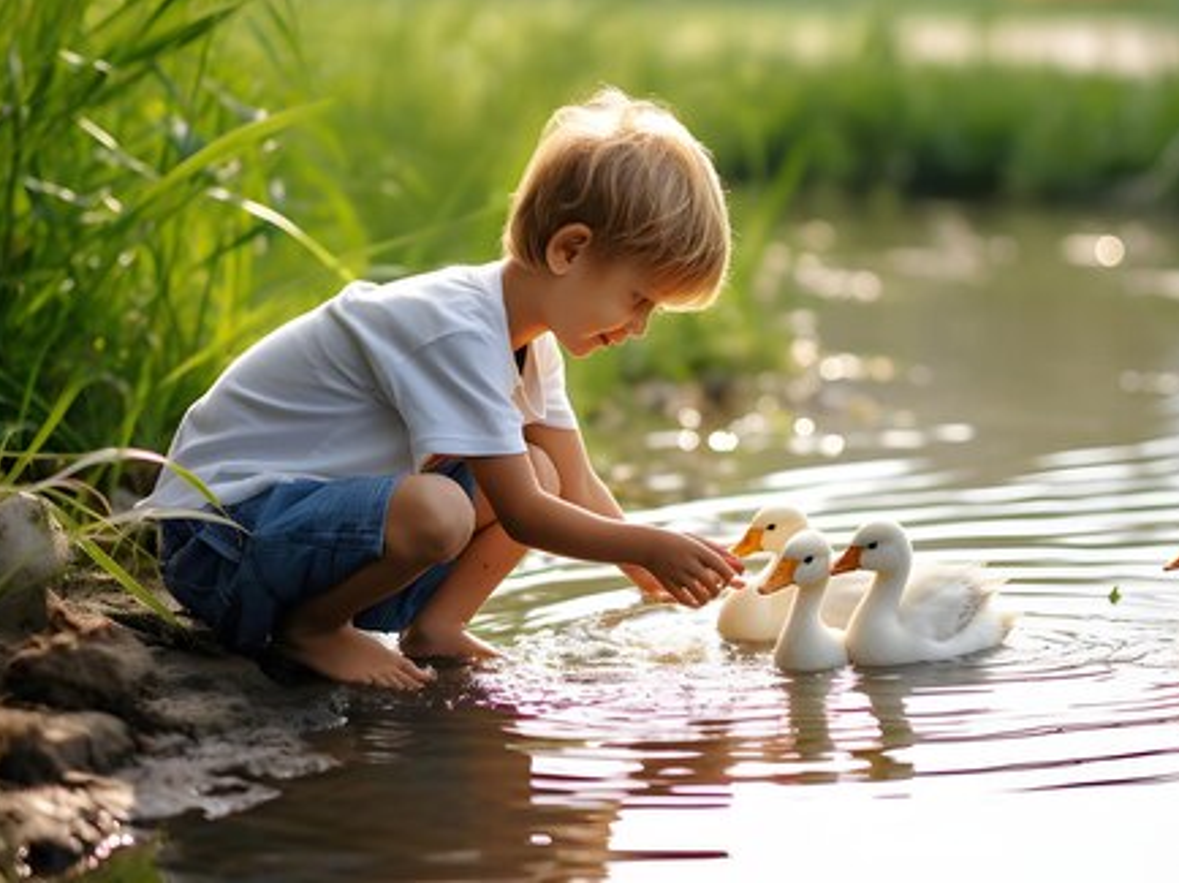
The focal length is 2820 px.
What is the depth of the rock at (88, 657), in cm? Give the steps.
Edges: (5, 668), (156, 667)
True span: about 23.0 cm
Span in pixels = sqrt((156 - 5)^2 + (668 - 667)^2) = 151 px
Depth = focal length * true span / span in pixels = 2820 * 23.0 / 151 = 429.5 cm
